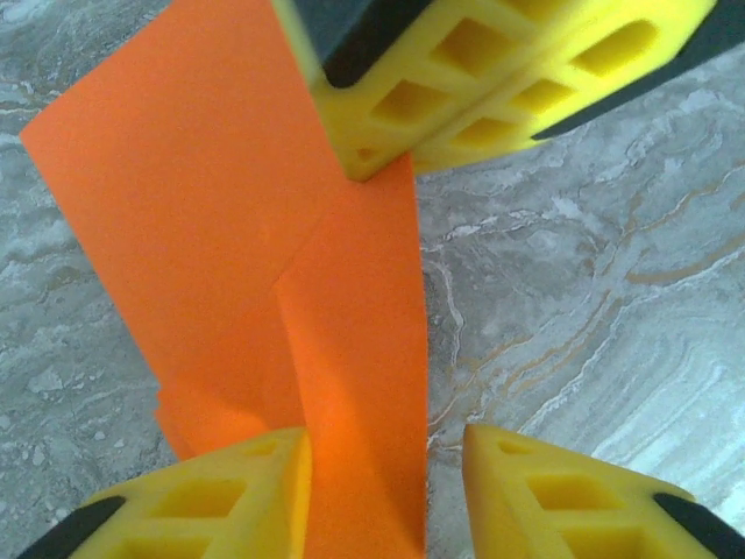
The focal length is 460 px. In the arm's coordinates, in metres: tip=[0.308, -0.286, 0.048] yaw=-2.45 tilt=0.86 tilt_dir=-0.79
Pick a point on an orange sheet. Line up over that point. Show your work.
Orange sheet: pixel (260, 274)
Going straight down, the gripper lands at: (396, 457)
Offset right in the image ≈ -0.037 m
Offset up in the image ≈ 0.049 m
Image right, in the arm's axes = (cos(yaw), sin(yaw)) = (cos(-2.45), sin(-2.45)) = (-0.770, -0.638)
Image up, in the arm's axes = (-sin(yaw), cos(yaw)) = (0.638, -0.770)
Move = offset right · image right + offset up · image up = -0.037 · (-0.770, -0.638) + 0.049 · (0.638, -0.770) = (0.060, -0.014) m
Goal = tip + move = (0.308, -0.286) + (0.060, -0.014) = (0.368, -0.300) m
Length of the move = √(0.060² + (-0.014)²) = 0.062 m
Lined up to begin with (within 0.02 m)? 0.062 ≥ 0.02, so no
